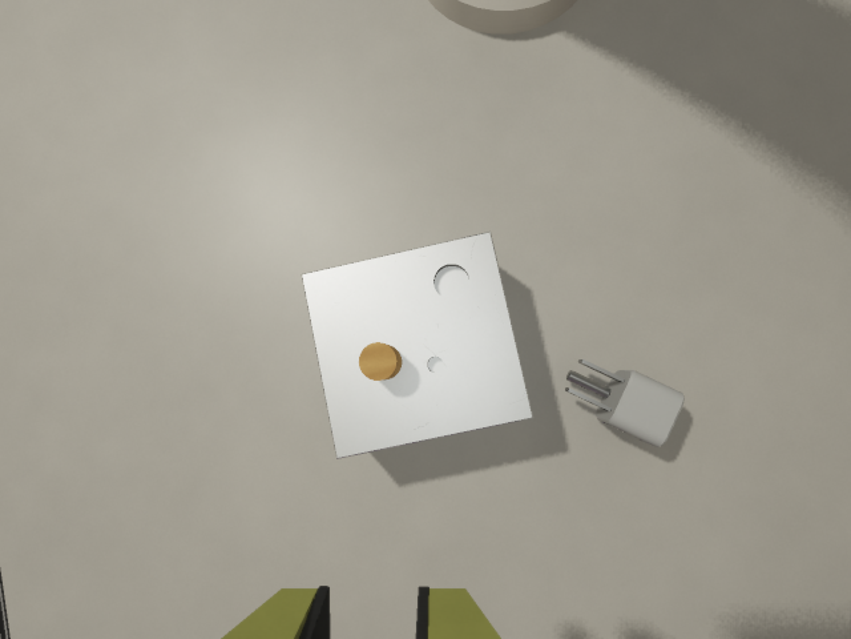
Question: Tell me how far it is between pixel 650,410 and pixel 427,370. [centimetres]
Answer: 8.8

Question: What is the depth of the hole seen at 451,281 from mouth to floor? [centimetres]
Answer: 0.4

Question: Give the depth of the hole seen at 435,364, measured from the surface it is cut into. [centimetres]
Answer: 0.5

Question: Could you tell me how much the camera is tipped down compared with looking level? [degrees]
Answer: 83

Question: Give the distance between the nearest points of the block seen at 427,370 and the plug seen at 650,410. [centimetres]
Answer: 1.8

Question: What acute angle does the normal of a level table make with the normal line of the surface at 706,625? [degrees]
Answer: 0

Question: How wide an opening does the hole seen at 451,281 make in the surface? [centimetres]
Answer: 1.3

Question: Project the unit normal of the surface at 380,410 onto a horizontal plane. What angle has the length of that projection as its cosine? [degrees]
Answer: 90

